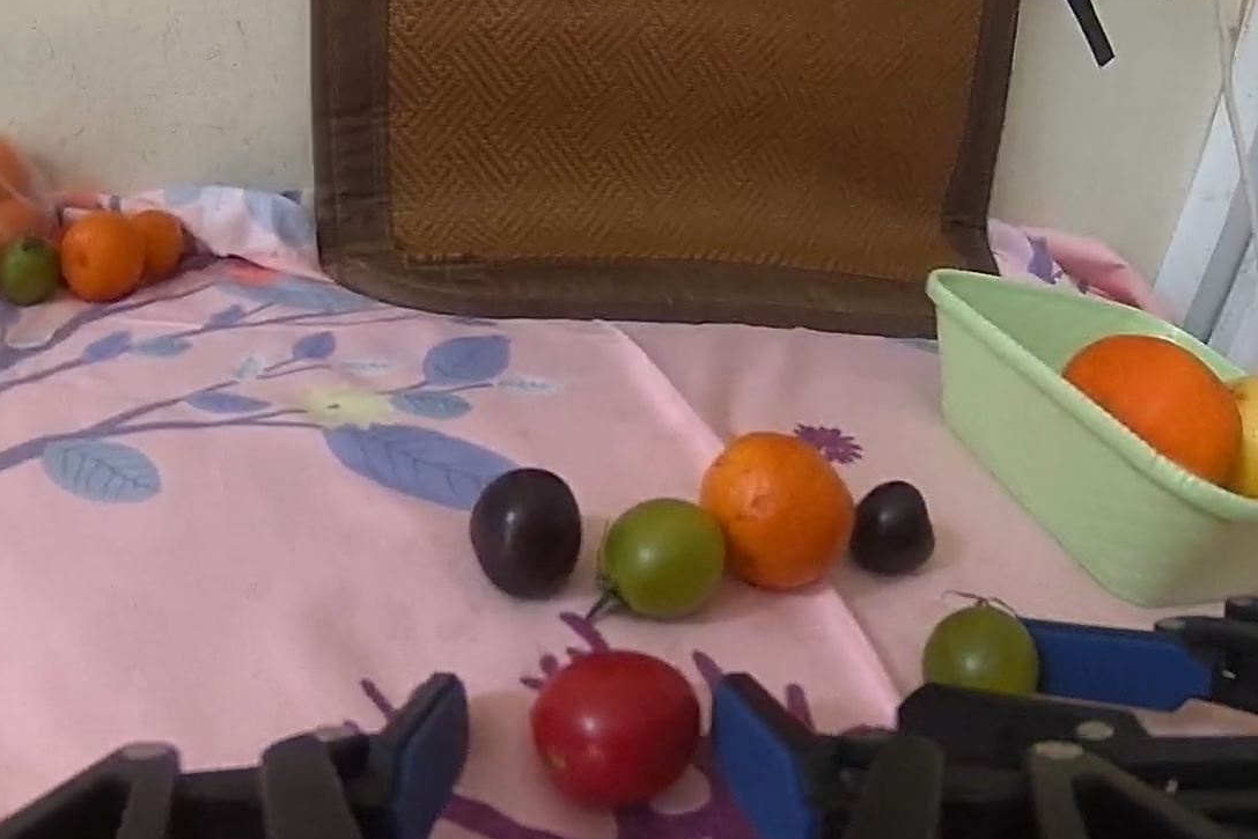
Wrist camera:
Operator: If the red tomato at pixel [617, 720] should be pushed toward the smaller orange at pixel [103, 250], do the fingers go on its left or right side in the camera image?
Robot: right
Operator: If the smaller orange at pixel [103, 250] and the red tomato at pixel [617, 720] swapped places, would the smaller orange at pixel [103, 250] look bigger to the camera afterward?
Robot: yes
Operator: In a horizontally flipped copy of this photo, which side of the red tomato at pixel [617, 720] would the smaller orange at pixel [103, 250] be on: left or right?
Robot: right
Operator: Suppose the light green basket at pixel [1163, 537] gets bumped leftward in the photo. Does that move it toward the centre?
Robot: yes
